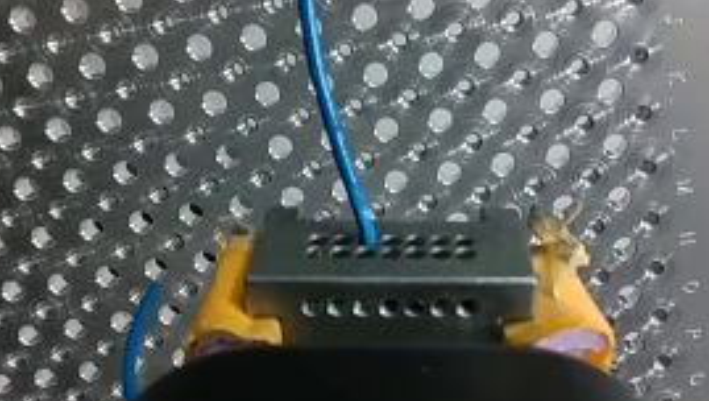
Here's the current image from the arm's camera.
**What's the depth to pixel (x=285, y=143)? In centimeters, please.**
It's roughly 32.2 cm from the lens.

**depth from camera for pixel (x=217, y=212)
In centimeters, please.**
About 33.2 cm.

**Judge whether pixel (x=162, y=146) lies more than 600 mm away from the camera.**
no

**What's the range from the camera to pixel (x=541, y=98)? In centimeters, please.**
Its depth is about 30.6 cm.

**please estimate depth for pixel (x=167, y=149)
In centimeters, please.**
It's 32.5 cm away.

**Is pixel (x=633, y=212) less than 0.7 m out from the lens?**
yes

